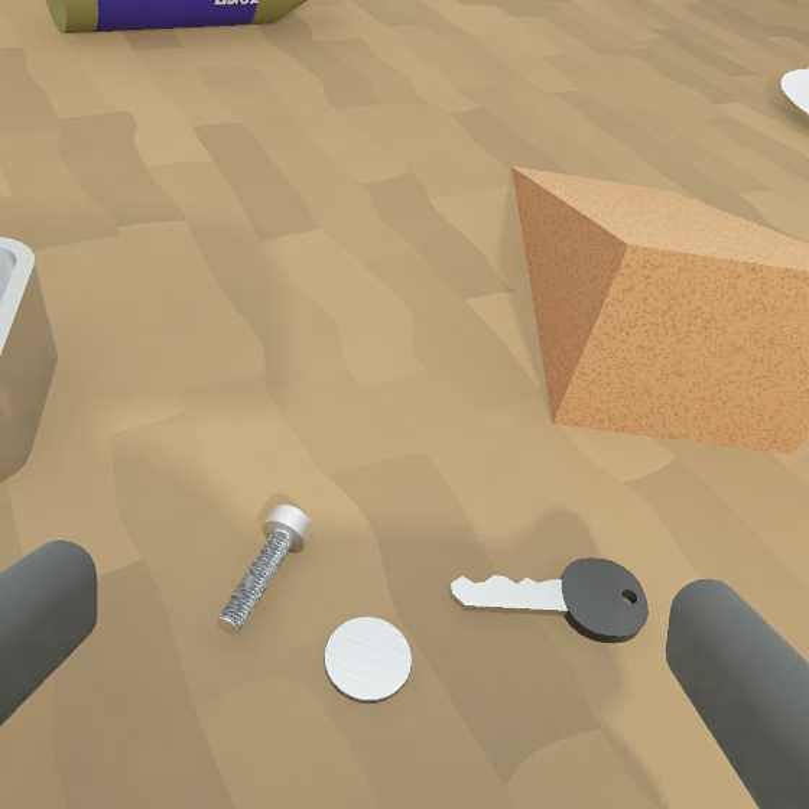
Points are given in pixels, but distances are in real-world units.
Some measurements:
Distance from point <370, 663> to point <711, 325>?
Around 126 millimeters.
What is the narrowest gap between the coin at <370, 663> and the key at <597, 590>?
Around 16 millimeters.
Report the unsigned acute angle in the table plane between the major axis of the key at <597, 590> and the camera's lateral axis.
Around 2 degrees.
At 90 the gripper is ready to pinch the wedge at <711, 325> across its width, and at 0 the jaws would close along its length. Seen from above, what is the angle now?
Around 88 degrees.
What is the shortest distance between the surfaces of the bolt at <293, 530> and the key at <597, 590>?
Around 36 millimeters.
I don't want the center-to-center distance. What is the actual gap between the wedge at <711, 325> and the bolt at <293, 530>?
Around 86 millimeters.
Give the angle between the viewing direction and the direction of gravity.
Around 46 degrees.
